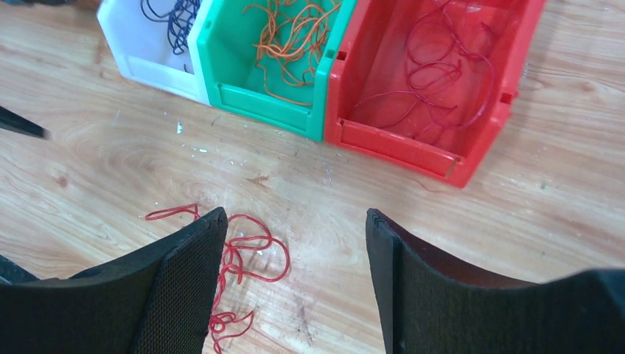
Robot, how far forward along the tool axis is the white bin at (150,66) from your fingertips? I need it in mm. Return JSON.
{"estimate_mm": 210}
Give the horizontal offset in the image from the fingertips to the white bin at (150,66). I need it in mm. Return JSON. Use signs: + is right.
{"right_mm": -157}
